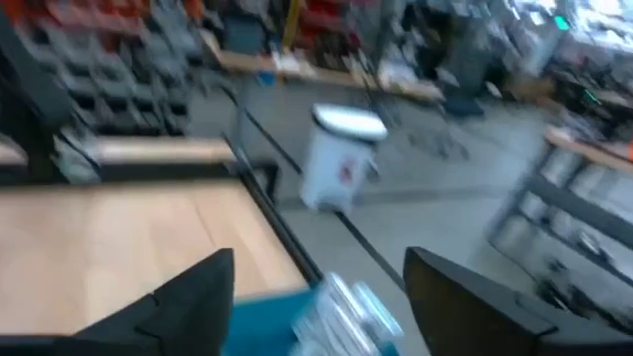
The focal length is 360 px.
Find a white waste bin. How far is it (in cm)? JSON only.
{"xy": [342, 160], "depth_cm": 220.0}
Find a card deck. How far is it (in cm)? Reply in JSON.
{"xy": [342, 324], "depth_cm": 38.5}
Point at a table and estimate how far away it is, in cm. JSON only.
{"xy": [95, 254], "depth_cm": 50.4}
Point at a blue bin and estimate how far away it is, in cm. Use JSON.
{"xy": [254, 330], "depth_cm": 44.1}
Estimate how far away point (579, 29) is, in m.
4.574
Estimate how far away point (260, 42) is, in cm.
216.5
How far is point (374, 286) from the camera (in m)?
1.877
